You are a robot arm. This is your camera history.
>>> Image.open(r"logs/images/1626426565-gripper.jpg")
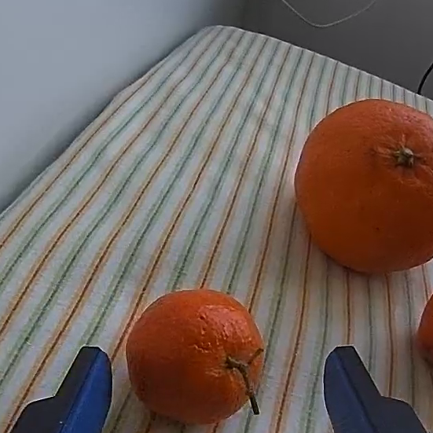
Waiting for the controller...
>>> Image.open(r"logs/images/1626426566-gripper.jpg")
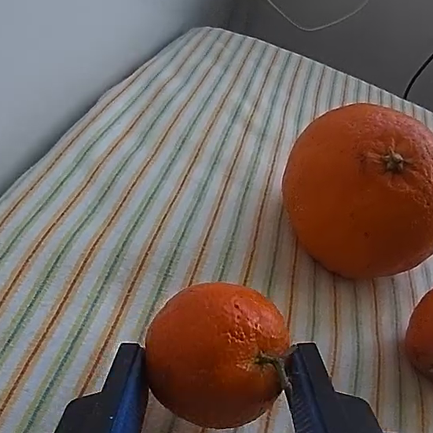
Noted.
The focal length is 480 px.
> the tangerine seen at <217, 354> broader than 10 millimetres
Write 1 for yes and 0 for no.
1
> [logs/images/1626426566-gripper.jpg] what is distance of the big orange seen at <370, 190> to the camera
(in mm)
164 millimetres
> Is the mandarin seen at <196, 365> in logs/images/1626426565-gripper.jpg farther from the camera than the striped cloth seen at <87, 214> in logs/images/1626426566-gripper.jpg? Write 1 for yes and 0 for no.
0
